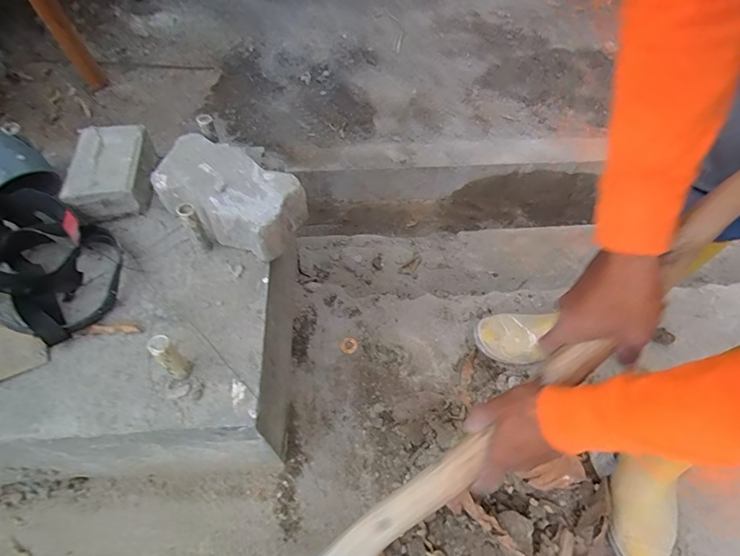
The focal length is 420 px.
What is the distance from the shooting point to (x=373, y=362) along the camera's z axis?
31.26 inches

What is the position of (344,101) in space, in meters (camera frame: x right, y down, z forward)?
(-0.082, -0.570, 1.361)

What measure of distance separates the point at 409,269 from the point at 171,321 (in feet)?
1.909

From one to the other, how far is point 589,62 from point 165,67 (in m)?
1.453

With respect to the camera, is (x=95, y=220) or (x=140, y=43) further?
(x=140, y=43)

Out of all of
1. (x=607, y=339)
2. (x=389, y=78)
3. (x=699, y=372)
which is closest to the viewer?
(x=699, y=372)

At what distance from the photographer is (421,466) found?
0.667 metres

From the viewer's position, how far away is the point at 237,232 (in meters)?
0.604

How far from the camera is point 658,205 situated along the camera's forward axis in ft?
1.113

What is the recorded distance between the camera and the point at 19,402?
0.506 m

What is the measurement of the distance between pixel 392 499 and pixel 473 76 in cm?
138.9

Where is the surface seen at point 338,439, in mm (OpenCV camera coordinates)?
(-53, 275, 719)

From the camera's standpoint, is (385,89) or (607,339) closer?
(607,339)

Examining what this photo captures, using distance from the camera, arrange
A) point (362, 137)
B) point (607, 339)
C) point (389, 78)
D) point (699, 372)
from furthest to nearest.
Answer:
point (389, 78) → point (362, 137) → point (607, 339) → point (699, 372)

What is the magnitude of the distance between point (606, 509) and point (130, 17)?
1.947 metres

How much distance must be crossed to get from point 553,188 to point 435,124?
0.426m

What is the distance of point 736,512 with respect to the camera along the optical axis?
0.644 metres

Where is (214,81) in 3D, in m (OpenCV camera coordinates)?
(-0.516, -0.653, 1.399)

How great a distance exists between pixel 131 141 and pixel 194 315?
33.0 centimetres

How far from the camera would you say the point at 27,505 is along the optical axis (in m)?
0.653

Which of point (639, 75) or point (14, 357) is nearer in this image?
point (639, 75)

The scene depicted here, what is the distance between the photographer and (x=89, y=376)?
52.0 centimetres

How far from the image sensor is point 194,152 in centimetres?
64.2
